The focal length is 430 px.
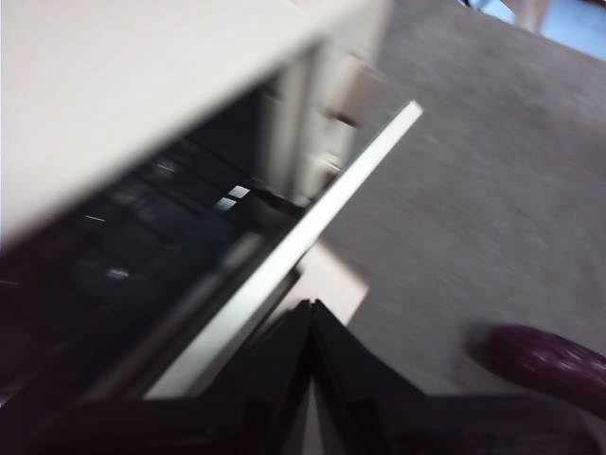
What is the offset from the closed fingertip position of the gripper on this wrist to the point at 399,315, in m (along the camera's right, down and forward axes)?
(0.067, 0.037, 0.204)

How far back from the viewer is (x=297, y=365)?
0.10 metres

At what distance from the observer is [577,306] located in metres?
0.35

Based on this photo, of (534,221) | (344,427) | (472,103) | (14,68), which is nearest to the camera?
(344,427)

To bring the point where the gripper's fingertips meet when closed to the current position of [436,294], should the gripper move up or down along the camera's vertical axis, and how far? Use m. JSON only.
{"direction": "down", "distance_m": 0.023}

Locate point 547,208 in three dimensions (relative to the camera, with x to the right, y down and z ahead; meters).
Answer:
(0.224, -0.019, 0.408)

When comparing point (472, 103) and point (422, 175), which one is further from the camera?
point (472, 103)

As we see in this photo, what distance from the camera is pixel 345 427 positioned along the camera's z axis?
0.08 meters

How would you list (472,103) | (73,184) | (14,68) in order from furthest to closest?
(472,103)
(14,68)
(73,184)

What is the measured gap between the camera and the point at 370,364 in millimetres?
90

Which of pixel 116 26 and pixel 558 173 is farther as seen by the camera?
pixel 558 173

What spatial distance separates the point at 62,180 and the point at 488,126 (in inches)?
17.82

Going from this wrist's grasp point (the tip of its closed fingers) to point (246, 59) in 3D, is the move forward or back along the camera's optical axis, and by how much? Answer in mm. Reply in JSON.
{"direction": "forward", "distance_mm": 32}

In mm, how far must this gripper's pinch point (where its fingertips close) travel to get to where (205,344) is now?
57

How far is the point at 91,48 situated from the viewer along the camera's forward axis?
0.15 metres

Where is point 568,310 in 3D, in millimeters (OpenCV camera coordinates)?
(206, 66, 345)

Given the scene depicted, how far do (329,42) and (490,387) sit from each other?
0.829 feet

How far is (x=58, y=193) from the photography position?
0.11m

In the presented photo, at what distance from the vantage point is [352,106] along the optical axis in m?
0.24

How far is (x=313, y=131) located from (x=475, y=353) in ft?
0.67

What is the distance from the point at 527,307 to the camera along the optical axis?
0.34 metres

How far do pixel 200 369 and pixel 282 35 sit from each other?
0.426ft

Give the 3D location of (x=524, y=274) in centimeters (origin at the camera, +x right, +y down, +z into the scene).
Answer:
(17.9, 3.9, 36.1)

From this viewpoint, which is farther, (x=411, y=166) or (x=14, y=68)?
(x=411, y=166)

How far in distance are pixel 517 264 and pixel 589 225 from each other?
0.317 ft

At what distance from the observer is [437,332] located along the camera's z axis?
32.2 cm

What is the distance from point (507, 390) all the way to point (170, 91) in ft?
0.95
